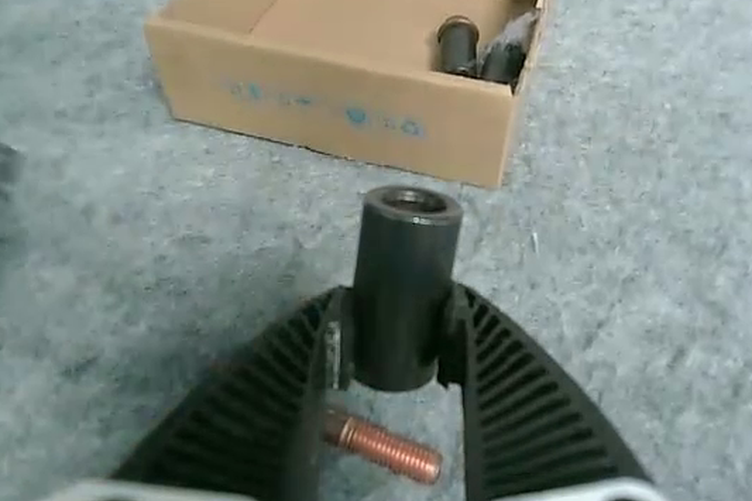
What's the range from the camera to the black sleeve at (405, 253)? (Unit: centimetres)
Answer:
~11.9 centimetres
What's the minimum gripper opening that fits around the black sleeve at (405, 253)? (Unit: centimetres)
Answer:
~1.9 centimetres
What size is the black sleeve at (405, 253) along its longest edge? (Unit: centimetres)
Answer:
~4.2 centimetres
